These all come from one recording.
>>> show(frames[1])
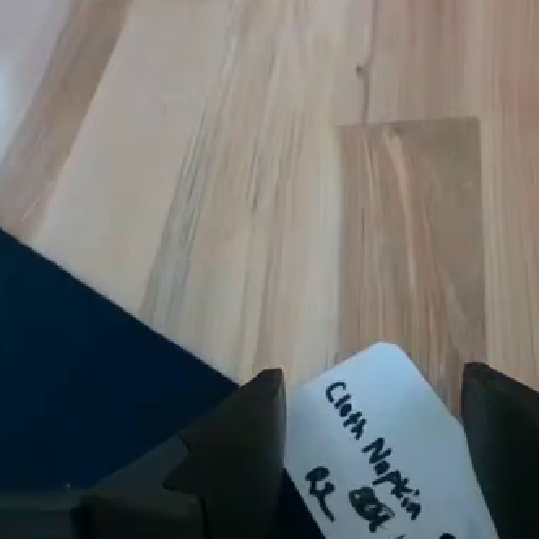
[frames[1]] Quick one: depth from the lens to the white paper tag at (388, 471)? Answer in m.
Roughly 0.103 m
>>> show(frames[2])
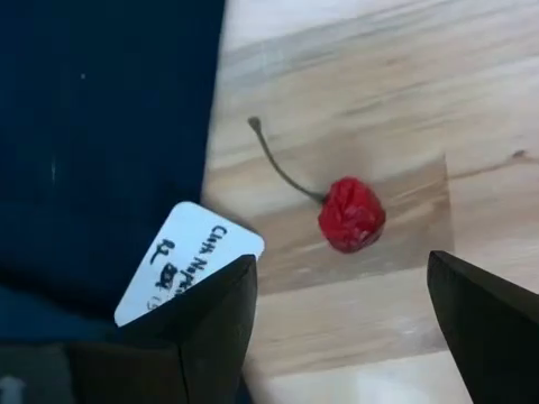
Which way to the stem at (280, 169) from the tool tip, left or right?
Left
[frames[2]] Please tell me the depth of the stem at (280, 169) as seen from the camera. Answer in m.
Roughly 0.122 m
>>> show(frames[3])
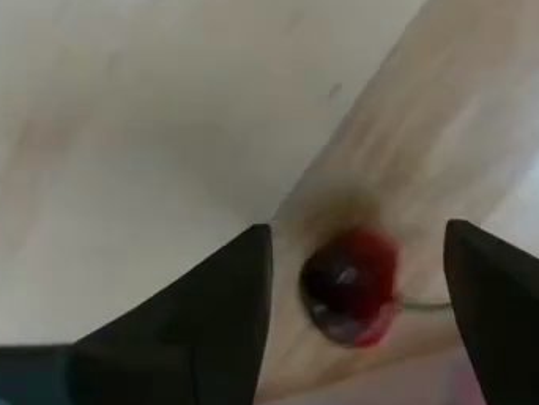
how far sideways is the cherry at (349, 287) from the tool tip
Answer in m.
0.001 m to the left
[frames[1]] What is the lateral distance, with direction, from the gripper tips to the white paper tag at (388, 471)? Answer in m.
0.003 m to the right
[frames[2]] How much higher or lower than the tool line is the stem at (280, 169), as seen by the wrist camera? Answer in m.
0.025 m up
